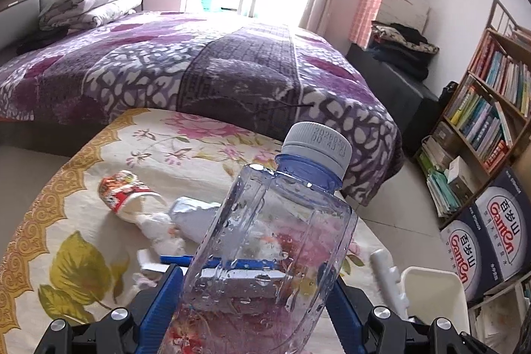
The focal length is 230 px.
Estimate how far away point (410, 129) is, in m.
0.976
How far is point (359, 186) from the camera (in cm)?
50.0
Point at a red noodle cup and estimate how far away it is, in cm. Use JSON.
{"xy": [124, 193], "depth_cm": 24.0}
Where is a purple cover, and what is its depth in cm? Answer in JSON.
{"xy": [199, 65], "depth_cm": 44.6}
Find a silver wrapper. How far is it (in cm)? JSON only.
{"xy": [195, 219], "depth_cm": 26.7}
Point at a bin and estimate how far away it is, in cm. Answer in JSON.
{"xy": [436, 298], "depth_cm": 37.3}
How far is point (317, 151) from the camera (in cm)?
8.6
